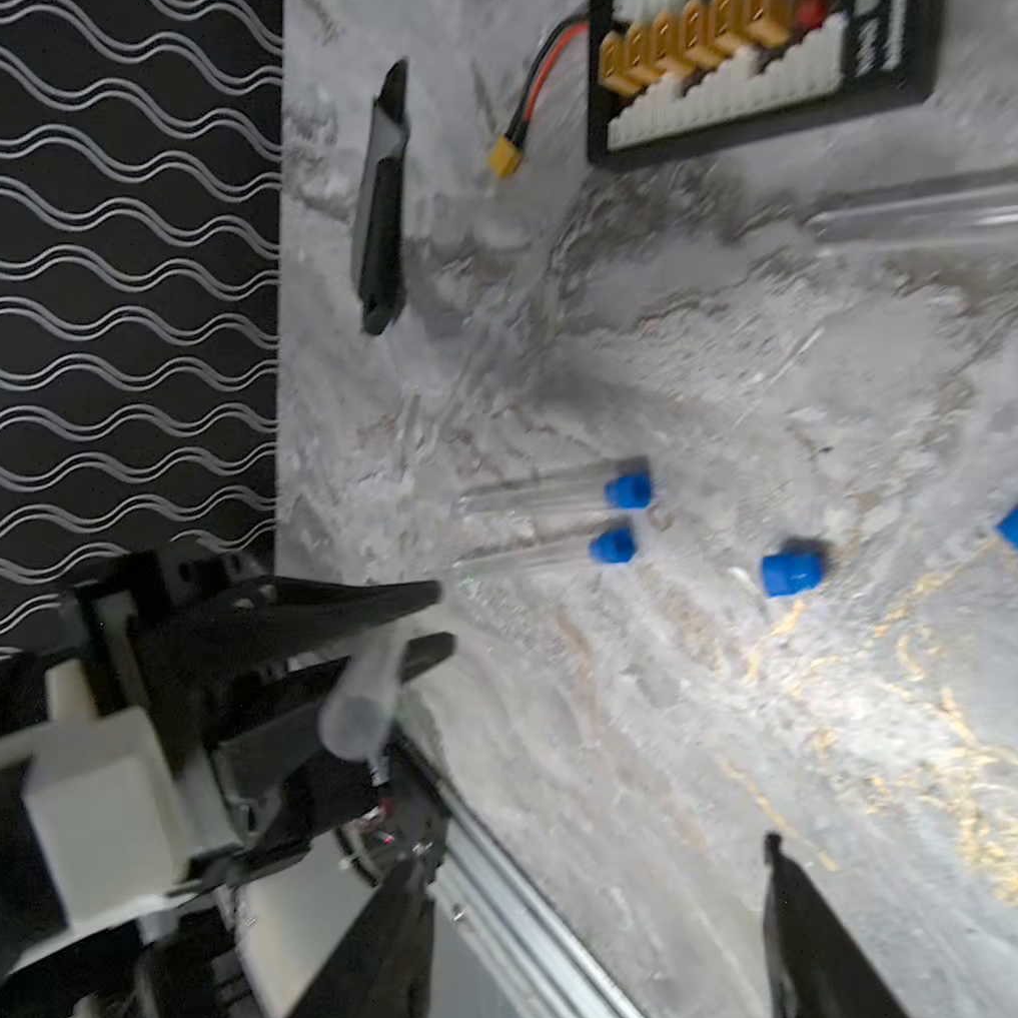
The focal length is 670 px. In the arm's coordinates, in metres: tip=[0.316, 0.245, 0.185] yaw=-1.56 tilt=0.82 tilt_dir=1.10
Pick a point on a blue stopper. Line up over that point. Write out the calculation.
Blue stopper: at (791, 573)
Going straight down, the gripper lands at: (977, 638)
Gap right in the picture ~ -0.063 m
Gap up in the picture ~ 0.014 m
Picture right, in the arm's axes = (cos(yaw), sin(yaw)) = (cos(-1.56), sin(-1.56)) = (0.011, -1.000)
Picture up, in the arm's axes = (-sin(yaw), cos(yaw)) = (1.000, 0.011)
Move = gap right * picture right + gap up * picture up = -0.063 * (0.011, -1.000) + 0.014 * (1.000, 0.011) = (0.013, 0.063) m
New position = tip + move = (0.316, 0.245) + (0.013, 0.063) = (0.329, 0.308) m
Length of the move = sqrt(0.013**2 + 0.063**2) = 0.064 m
Lined up to begin with (within 0.02 m)? 0.064 >= 0.02, so no
